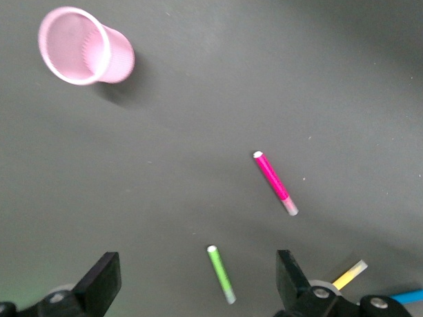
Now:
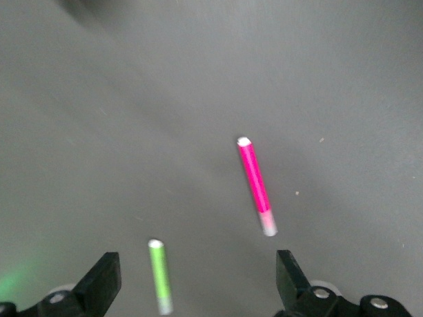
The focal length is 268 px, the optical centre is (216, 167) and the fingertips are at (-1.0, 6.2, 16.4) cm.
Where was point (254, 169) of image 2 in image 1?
[271, 171]
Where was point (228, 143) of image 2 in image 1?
[246, 159]
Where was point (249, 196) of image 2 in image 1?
[272, 193]
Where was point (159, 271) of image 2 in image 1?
[219, 268]
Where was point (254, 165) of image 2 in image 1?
[270, 169]
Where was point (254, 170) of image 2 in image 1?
[270, 172]
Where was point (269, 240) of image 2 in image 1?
[294, 220]
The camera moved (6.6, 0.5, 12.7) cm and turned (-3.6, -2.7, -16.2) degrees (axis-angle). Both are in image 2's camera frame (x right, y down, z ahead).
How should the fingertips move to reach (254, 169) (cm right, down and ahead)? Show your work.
Same point in image 1: (271, 171)
Lens distortion: small
Without the rotation = (271, 171) rotated by (3.6, 2.7, 16.2) degrees = (283, 171)
Shift in x = 283 - 254 = 29 px
Pixels from centre = 283 - 216 = 67 px
Depth = (focal length · move right - pixels from centre · move ahead) / shift = (268 · 6.6 - 67 · 12.7) / 29 = (1768.8 - 850.9) / 29 = 917.9 / 29 = 31.7 cm
Right of the camera = (x - centre x) · depth / focal length = (254 - 216) · 31.7 / 268 = 4.5 cm
Down from the camera = (y - centre y) · depth / focal length = (169 - 167) · 31.7 / 268 = 0.2 cm
From the fingertips = (right, down, depth) - fingertips = (4.5, 0.2, 31.7) - (-1.0, 6.2, 16.4) = (5.5, -6.0, 15.3) cm
Would the fingertips close on that exact spot? no
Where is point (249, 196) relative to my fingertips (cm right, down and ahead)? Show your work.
Same point in image 1: (272, 193)
Lens distortion: small
Without the rotation = (272, 193) rotated by (3.6, 2.7, 16.2) degrees = (278, 193)
Shift in x = 278 - 249 = 29 px
Pixels from centre = 278 - 216 = 62 px
Depth = (focal length · move right - pixels from centre · move ahead) / shift = (268 · 6.6 - 62 · 12.7) / 29 = (1768.8 - 787.4) / 29 = 981.4 / 29 = 33.8 cm
Right of the camera = (x - centre x) · depth / focal length = (249 - 216) · 33.8 / 268 = 4.2 cm
Down from the camera = (y - centre y) · depth / focal length = (196 - 167) · 33.8 / 268 = 3.7 cm
From the fingertips = (right, down, depth) - fingertips = (4.2, 3.7, 33.8) - (-1.0, 6.2, 16.4) = (5.2, -2.5, 17.4) cm
Would the fingertips close on that exact spot? no
